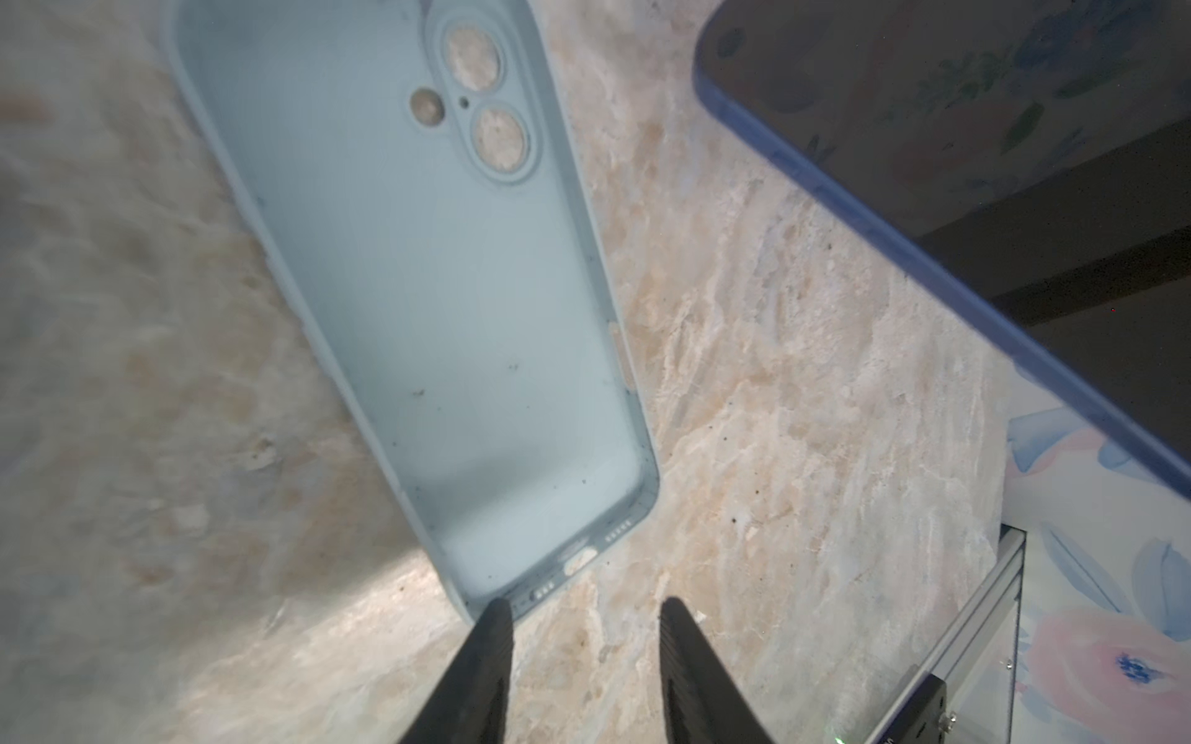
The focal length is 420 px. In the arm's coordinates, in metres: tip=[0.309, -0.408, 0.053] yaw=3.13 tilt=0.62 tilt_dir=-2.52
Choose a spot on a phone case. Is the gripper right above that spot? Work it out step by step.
Phone case: pixel (436, 259)
Spot straight below the gripper: (515, 544)
Offset right in the image ≈ -0.021 m
Offset up in the image ≈ 0.079 m
Image right, in the arm's axes = (cos(yaw), sin(yaw)) = (cos(3.13), sin(3.13)) = (-1.000, 0.012)
Image up, in the arm's axes = (-sin(yaw), cos(yaw)) = (-0.012, -1.000)
Move = offset right · image right + offset up · image up = -0.021 · (-1.000, 0.012) + 0.079 · (-0.012, -1.000) = (0.020, -0.079) m
New position = tip + move = (0.309, -0.408) + (0.020, -0.079) = (0.329, -0.487) m
Length of the move = √(0.020² + (-0.079)²) = 0.081 m
Lined up (within 0.02 m)? 0.081 ≥ 0.02, so no
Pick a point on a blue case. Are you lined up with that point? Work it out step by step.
Blue case: pixel (1036, 360)
Spot straight below the gripper: (515, 544)
Offset right in the image ≈ 0.078 m
Offset up in the image ≈ 0.056 m
Image right, in the arm's axes = (cos(yaw), sin(yaw)) = (cos(3.13), sin(3.13)) = (-1.000, 0.012)
Image up, in the arm's axes = (-sin(yaw), cos(yaw)) = (-0.012, -1.000)
Move = offset right · image right + offset up · image up = 0.078 · (-1.000, 0.012) + 0.056 · (-0.012, -1.000) = (-0.079, -0.055) m
New position = tip + move = (0.309, -0.408) + (-0.079, -0.055) = (0.230, -0.463) m
Length of the move = √((-0.079)² + (-0.055)²) = 0.096 m
Lined up (within 0.02 m)? 0.096 ≥ 0.02, so no
